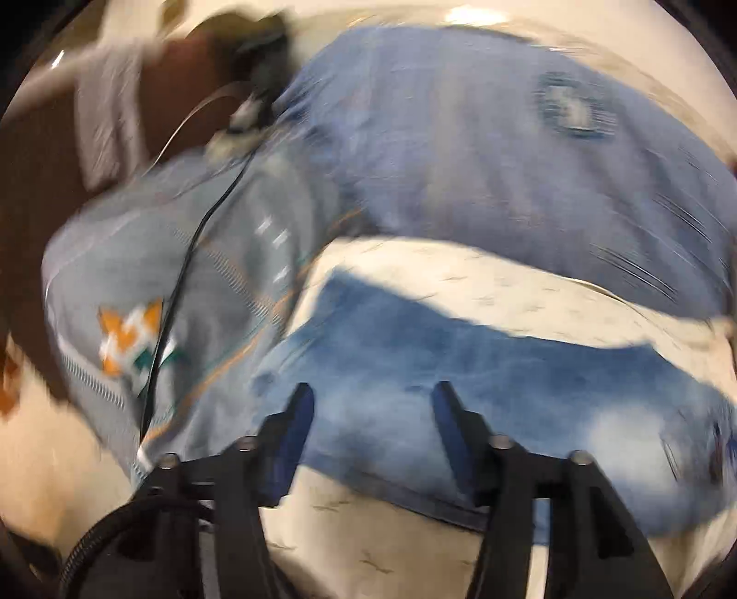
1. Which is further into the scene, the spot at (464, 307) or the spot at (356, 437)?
The spot at (464, 307)
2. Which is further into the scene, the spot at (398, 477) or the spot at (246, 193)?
The spot at (246, 193)
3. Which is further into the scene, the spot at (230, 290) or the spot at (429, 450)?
The spot at (230, 290)
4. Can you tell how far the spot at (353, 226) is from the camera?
42.7cm
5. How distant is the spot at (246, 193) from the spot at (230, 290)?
16.1cm
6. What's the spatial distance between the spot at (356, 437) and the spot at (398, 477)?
3.9cm
